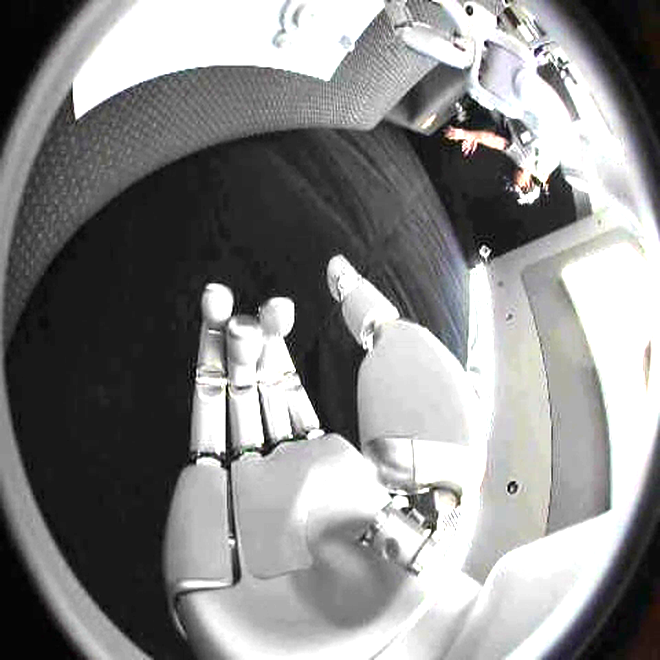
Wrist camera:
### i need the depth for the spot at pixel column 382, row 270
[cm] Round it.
104 centimetres

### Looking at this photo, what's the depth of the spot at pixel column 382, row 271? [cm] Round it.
104 centimetres

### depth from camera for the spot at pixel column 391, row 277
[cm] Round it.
109 centimetres

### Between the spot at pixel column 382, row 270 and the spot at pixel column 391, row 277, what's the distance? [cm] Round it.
9 centimetres

